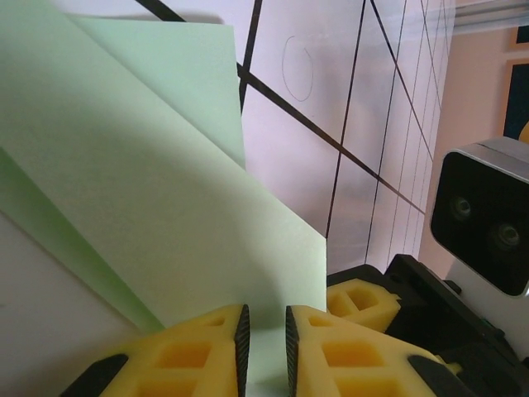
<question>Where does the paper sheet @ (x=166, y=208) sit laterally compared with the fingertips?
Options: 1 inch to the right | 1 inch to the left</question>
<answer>1 inch to the left</answer>
